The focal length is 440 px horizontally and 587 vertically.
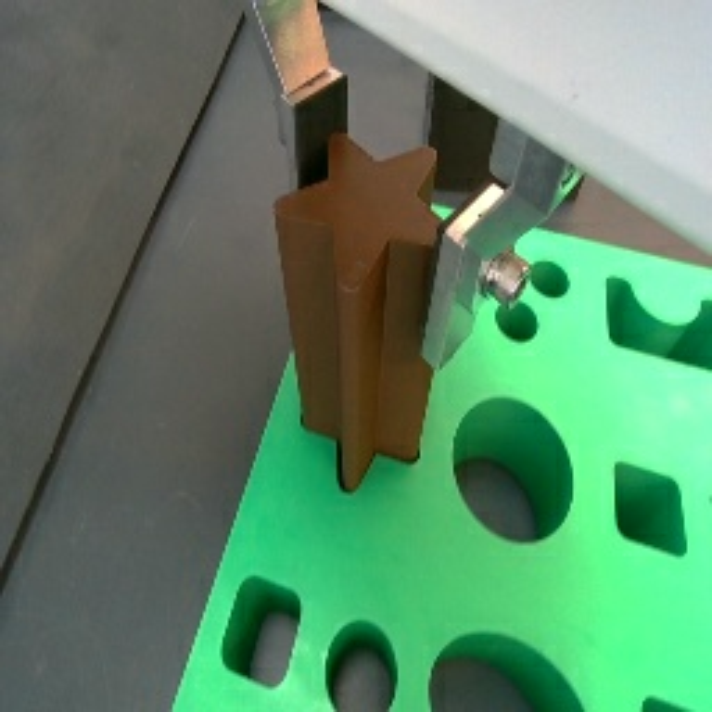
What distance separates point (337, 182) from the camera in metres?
0.133

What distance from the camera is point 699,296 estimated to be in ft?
0.760

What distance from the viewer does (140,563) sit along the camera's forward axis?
0.746ft

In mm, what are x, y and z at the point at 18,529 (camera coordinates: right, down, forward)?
(-177, 69, 232)

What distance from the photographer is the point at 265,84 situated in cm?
42.6

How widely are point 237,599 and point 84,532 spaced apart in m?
0.117

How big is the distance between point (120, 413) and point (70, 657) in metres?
0.102

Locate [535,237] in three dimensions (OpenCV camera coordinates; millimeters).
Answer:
(110, -53, 254)

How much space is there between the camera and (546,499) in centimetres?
21.6

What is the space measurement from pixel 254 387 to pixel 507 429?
150mm

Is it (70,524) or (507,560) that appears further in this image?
(70,524)

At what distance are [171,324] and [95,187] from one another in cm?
9.4

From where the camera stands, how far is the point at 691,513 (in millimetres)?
181

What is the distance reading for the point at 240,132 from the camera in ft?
1.287

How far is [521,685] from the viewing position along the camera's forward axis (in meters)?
0.190

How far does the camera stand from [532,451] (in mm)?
219

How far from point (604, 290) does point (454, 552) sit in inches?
5.60

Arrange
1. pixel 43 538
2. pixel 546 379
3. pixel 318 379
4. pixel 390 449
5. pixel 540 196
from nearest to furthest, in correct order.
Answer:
pixel 540 196 → pixel 318 379 → pixel 390 449 → pixel 546 379 → pixel 43 538

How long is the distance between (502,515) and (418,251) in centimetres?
15.4

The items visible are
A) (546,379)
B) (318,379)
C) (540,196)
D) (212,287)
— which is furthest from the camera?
(212,287)

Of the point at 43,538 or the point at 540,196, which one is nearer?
the point at 540,196

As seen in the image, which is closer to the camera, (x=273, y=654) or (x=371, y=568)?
(x=371, y=568)

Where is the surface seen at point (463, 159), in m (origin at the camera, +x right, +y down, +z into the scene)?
(0.088, -0.114, 0.331)
